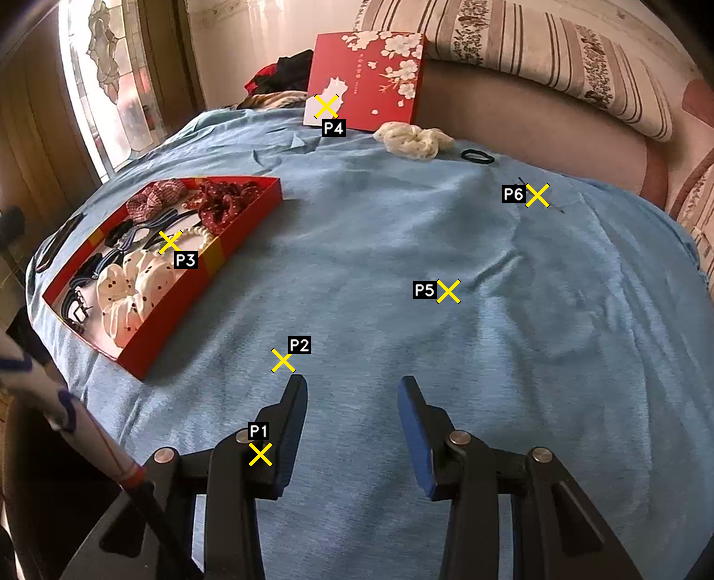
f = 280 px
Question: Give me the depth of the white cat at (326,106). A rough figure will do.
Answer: 19 inches

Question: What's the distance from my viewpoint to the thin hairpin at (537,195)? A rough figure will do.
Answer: 13 inches

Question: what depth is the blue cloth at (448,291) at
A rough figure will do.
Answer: 9 inches

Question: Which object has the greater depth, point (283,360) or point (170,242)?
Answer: point (170,242)

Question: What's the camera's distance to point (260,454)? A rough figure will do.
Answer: 3 inches

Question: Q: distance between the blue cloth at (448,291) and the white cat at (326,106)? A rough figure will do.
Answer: 19 inches

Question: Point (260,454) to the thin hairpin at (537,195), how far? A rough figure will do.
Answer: 17 inches

